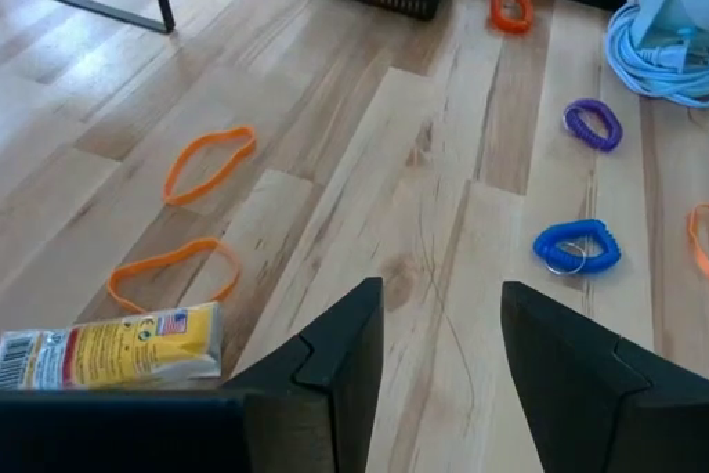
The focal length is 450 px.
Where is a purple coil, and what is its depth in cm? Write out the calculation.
Location: (601, 143)
Edges: (569, 105), (619, 140)
Apparent span = sqrt((619 - 569)^2 + (140 - 105)^2) = 61 px
Real span ≈ 5.0 cm
Depth = focal length * real span / apparent span = 450 * 5.0 / 61 = 36.9 cm
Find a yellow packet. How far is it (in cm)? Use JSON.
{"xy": [156, 347], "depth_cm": 20.7}
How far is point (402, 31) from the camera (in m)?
0.420
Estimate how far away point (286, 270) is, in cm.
26.3
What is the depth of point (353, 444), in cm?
7.4
